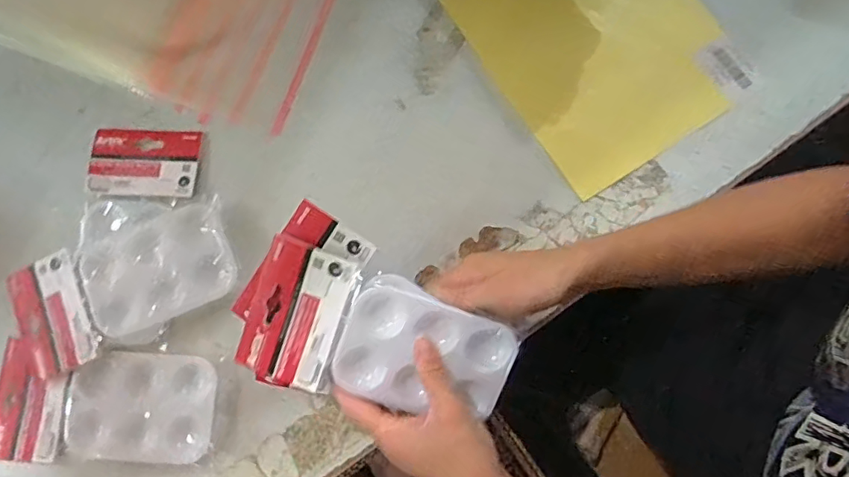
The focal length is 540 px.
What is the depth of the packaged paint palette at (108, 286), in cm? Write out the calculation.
Edges: (15, 320), (221, 221)
Actual span ≈ 19.4 cm
Apparent span = √((221 - 15)² + (320 - 221)²) = 229 px
Distance from the camera = focal length × actual span / apparent span = 540 × 19.4 / 229 = 45.7 cm
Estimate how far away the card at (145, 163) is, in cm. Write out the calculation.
Edges: (88, 161), (200, 164)
Actual span ≈ 10.2 cm
Apparent span = √((200 - 88)² + (164 - 161)²) = 112 px
Distance from the camera = focal length × actual span / apparent span = 540 × 10.2 / 112 = 49.2 cm
